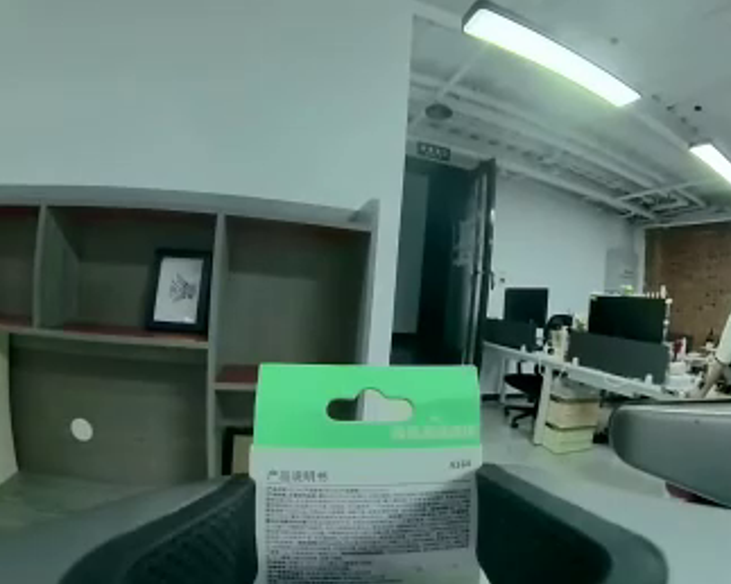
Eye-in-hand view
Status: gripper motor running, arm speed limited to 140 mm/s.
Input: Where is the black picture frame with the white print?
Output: It is standing on a shelf of the wooden unit on the left.
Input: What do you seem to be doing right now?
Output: Holding a packaged item
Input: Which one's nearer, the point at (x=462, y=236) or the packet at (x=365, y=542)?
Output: the packet at (x=365, y=542)
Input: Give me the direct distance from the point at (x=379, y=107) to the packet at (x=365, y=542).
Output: 30.8in
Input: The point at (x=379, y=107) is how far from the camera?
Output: 27.7in
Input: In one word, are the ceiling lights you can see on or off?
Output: On
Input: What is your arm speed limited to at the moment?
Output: My arm speed is limited to 140 mm/s.
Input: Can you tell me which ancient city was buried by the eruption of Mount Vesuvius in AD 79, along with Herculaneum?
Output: Pompeii was buried by that eruption along with Herculaneum.
